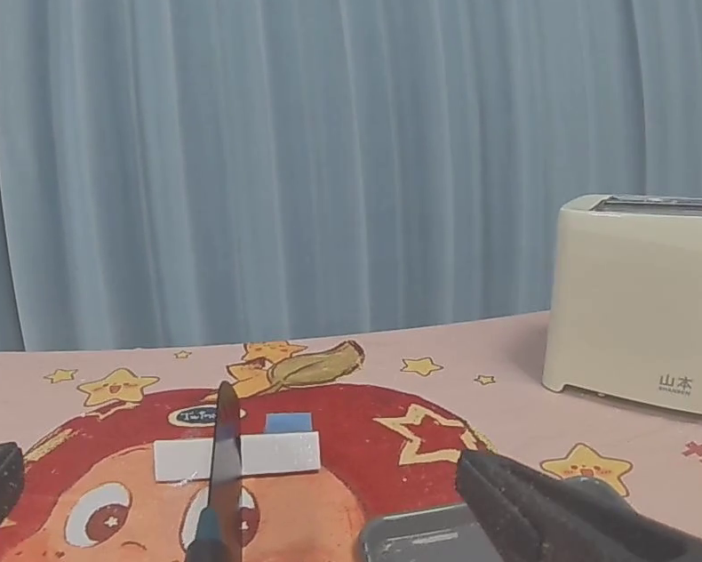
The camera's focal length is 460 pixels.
<question>Guess how far the point at (444, 540) is from the lens. Reply in plain English.</question>
<answer>About 24.4 cm.</answer>
<question>depth of the point at (241, 233)
Reply in plain English.</question>
<answer>I'd say 101.3 cm.</answer>
<question>Give the depth of the point at (70, 119) relative to the camera. Reply in plain English.</question>
<answer>Its depth is about 86.1 cm.</answer>
<question>does the camera sit more than 240 cm from the point at (72, 321)</question>
<answer>No</answer>
<question>Please report how much more distance separates the camera from the point at (428, 359) than from the point at (442, 409). Reply in plain English.</question>
<answer>I'd say 9.6 cm.</answer>
